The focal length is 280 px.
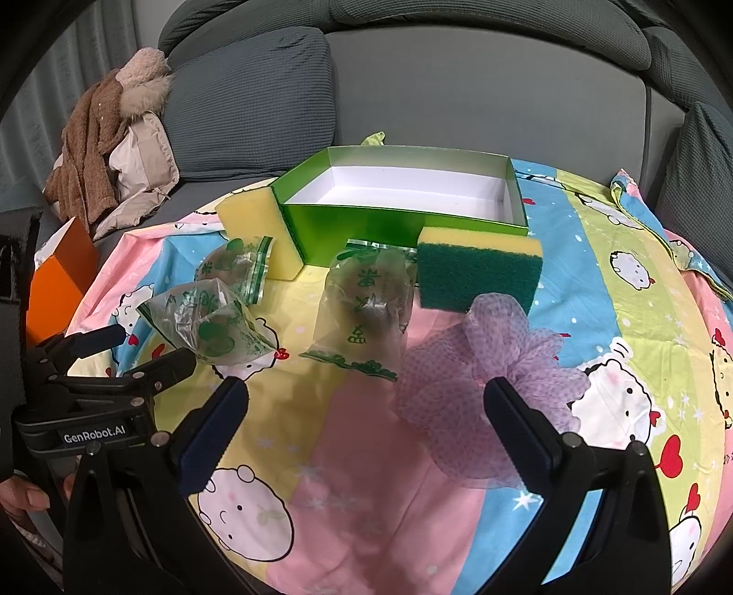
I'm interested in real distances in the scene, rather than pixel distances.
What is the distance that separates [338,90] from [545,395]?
675 millimetres

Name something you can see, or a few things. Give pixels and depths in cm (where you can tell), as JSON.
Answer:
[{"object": "yellow sponge", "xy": [257, 229], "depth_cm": 23.4}, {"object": "purple mesh puff", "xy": [483, 377]}, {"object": "grey sofa", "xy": [458, 83], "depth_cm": 42.3}, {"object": "orange box", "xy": [60, 284]}, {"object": "open green box", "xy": [403, 222], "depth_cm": 21.3}, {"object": "patterned sheet", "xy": [619, 284]}]

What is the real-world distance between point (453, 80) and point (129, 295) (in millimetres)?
670

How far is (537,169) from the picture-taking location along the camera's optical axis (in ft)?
1.41

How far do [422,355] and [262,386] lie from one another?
11.9cm

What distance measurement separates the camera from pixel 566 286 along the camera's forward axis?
0.23m

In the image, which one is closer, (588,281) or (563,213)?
(588,281)

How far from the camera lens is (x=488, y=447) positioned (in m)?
0.12

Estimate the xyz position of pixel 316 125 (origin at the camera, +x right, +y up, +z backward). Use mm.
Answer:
(-99, 334, -463)

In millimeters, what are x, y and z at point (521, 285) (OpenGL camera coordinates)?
(108, 9, -178)

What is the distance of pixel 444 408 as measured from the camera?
0.13 metres

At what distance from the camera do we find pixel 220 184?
1.663ft

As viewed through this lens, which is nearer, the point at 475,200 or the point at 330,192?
the point at 475,200

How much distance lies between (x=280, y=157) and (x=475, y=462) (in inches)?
21.32

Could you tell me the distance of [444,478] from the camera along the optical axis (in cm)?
13.6

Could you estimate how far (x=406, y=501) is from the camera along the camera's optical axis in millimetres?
130

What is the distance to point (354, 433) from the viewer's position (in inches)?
6.52
